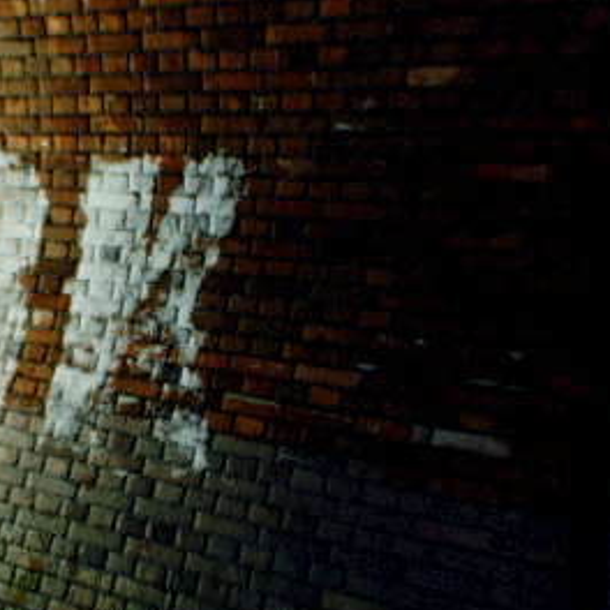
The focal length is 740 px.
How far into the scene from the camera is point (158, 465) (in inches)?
131

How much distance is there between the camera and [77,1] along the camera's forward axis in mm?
3640

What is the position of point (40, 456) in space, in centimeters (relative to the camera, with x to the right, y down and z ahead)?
(-133, 77, 350)

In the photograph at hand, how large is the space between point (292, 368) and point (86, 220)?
1.38 m

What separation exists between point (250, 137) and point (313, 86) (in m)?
0.36

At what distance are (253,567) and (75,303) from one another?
1.63m

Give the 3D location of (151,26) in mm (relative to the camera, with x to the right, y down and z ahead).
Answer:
(-745, -1285, 3574)

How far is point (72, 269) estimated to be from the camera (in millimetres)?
3784

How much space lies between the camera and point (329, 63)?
3.38m

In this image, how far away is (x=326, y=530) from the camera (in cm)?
307

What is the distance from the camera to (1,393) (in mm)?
3679

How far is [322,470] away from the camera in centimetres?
316

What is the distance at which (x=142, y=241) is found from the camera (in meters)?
3.70

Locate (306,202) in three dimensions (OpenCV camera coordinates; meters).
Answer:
(-0.02, -0.45, 3.48)

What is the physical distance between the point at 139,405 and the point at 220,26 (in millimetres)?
1777

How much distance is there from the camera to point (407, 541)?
2981 millimetres
